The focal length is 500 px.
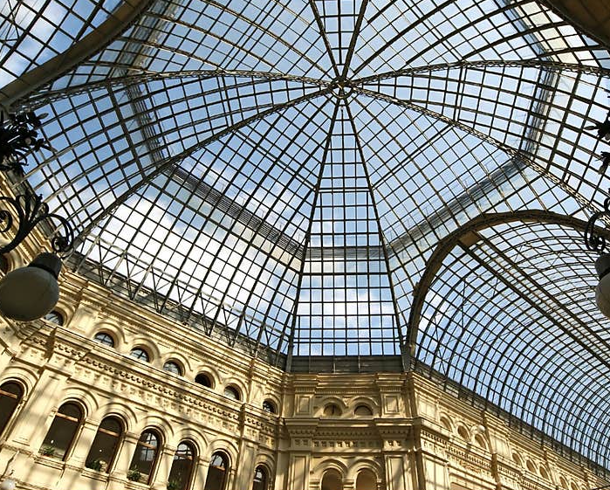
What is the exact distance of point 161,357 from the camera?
2745 centimetres

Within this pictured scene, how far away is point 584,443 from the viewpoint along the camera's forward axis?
50859mm

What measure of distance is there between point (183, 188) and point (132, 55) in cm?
891

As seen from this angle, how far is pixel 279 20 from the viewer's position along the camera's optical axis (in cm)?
2693

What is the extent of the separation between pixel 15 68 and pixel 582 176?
28.0 meters

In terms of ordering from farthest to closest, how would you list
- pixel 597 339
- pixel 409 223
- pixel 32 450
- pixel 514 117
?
pixel 597 339 > pixel 409 223 > pixel 514 117 > pixel 32 450

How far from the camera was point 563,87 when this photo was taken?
24.3 meters

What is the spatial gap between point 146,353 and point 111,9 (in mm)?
16813

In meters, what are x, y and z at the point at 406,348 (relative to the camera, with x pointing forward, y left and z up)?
(33.88, -6.93, -7.09)

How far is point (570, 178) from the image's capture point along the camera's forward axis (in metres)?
27.1

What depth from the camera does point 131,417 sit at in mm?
24599

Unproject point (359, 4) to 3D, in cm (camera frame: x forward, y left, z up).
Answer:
(2657, -294, 1278)

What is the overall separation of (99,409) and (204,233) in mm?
12369

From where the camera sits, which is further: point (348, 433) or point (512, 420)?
point (512, 420)

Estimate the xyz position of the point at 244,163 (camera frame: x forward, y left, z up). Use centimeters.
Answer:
(3262, 386, 524)

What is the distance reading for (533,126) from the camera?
27.0 metres

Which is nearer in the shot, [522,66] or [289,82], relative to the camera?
[522,66]

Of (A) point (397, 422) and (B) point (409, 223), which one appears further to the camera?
(B) point (409, 223)

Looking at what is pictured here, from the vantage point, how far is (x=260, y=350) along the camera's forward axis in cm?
3255

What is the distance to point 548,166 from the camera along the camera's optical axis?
27.6 m

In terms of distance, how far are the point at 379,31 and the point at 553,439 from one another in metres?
39.9

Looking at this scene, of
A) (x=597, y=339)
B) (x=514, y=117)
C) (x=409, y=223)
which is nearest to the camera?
(x=514, y=117)

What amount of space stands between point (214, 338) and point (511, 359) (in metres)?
26.6
